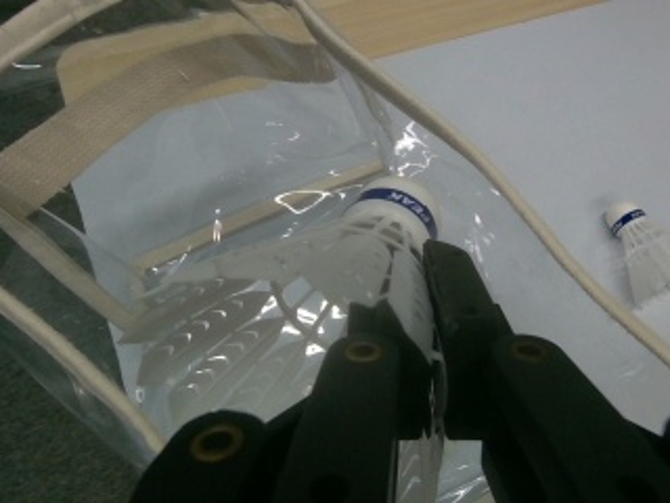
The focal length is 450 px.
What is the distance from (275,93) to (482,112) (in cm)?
17.1

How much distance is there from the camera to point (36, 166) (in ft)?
0.69

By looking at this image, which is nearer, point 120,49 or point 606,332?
point 606,332

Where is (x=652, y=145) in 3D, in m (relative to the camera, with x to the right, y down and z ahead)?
(0.276, -0.092, 0.371)

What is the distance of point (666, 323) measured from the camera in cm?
32.6

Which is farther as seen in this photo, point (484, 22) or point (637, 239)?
point (484, 22)

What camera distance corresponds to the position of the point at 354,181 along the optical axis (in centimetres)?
34.3

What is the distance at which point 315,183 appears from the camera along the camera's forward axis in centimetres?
34.2

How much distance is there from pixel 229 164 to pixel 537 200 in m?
0.24

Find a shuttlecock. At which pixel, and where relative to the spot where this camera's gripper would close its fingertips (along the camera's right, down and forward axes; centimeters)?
(390, 246), offset (-0.5, -0.8, 0.9)

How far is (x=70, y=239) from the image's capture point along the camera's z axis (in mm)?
226

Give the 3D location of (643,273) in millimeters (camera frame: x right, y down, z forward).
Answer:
(220, 16, 304)

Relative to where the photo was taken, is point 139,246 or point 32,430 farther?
point 32,430

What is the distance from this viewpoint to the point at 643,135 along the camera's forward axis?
374 mm

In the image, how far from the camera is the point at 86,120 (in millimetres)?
225

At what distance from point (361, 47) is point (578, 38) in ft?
0.67

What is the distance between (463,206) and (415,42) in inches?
6.23

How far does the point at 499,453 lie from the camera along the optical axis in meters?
0.07
